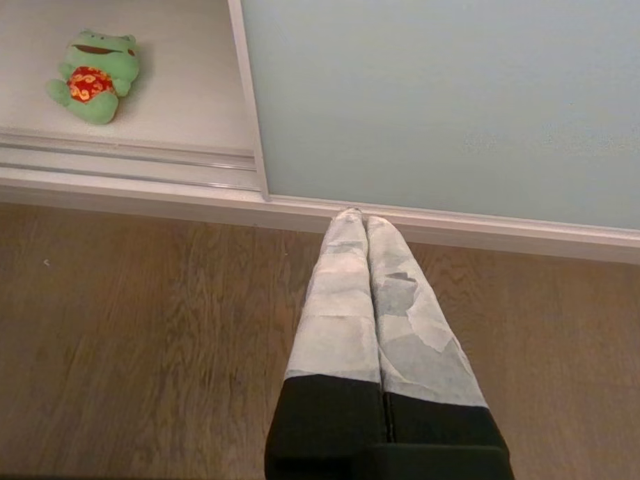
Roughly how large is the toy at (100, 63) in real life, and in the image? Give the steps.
True span ≈ 15.3 cm
Endpoints: (73, 114), (116, 36)
Span in pixels = √((116 - 73)² + (114 - 36)²) = 89 px
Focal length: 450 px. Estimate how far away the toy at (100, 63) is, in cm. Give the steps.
Distance from the camera = focal length × true span / span in pixels = 450 × 15.3 / 89 = 77.4 cm
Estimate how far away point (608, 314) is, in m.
0.73
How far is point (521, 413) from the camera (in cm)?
66.3
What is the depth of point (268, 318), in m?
0.71
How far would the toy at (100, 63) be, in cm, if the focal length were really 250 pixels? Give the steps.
Distance from the camera = focal length × true span / span in pixels = 250 × 15.3 / 89 = 43.0 cm
